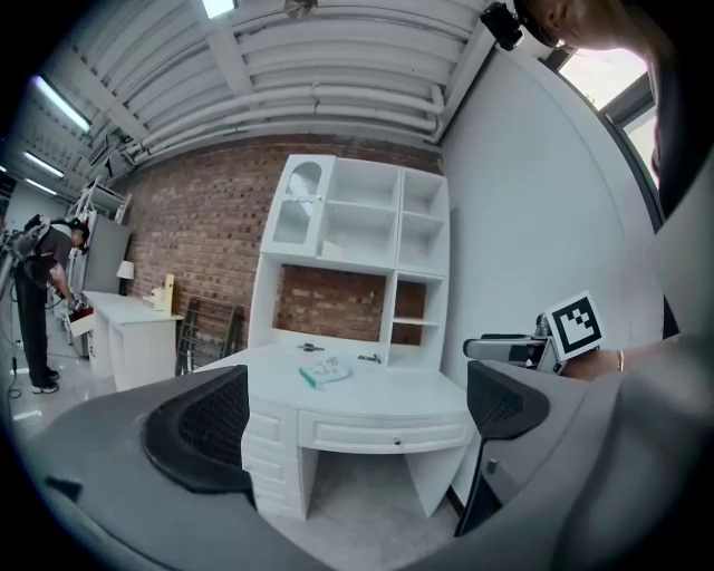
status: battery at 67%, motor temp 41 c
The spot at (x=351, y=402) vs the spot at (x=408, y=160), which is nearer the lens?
The spot at (x=351, y=402)
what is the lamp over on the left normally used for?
lighting up a room
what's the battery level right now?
the battery is at 67%.
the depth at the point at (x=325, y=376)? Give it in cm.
Around 59cm
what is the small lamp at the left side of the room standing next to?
the lamp is next to the brick wall.
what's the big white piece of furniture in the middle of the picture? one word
desk
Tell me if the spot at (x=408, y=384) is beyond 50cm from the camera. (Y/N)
Y
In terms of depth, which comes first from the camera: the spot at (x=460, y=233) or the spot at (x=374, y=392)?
The spot at (x=374, y=392)
